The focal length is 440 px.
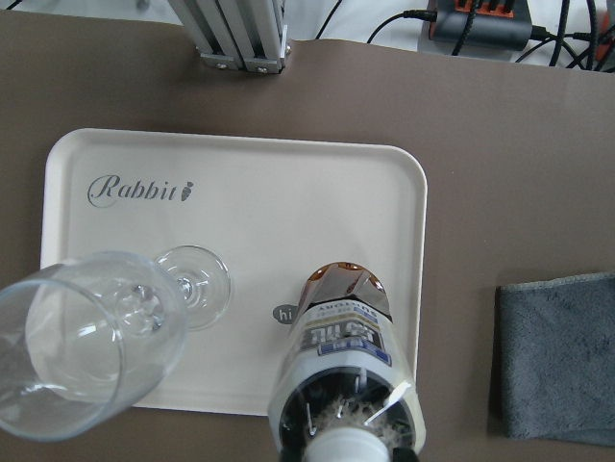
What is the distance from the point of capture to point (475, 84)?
36.7 centimetres

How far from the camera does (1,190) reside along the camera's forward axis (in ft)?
1.220

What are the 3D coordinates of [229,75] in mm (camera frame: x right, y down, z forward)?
(-66, -128, 369)

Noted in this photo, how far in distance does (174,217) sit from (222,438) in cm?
18.9

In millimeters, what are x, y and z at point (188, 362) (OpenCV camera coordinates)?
(-100, 110, 370)

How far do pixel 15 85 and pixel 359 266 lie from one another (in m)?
0.323

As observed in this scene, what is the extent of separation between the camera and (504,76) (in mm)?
367

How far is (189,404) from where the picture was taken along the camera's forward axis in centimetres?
36.9

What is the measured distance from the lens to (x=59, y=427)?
176 millimetres

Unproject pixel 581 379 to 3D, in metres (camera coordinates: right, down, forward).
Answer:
(0.220, 0.121, 0.357)

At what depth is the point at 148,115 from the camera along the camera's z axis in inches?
14.57

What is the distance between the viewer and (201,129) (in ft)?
1.213

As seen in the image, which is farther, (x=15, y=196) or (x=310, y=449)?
(x=15, y=196)

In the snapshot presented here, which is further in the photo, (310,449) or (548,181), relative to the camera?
(548,181)

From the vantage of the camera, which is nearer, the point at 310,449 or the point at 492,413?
the point at 310,449

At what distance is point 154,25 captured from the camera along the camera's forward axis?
369 mm

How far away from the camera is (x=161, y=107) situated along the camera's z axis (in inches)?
14.56

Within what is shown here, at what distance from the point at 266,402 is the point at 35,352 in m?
0.220

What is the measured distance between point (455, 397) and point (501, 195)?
0.171 metres

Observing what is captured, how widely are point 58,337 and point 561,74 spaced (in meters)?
0.401

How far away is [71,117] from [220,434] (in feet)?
0.959
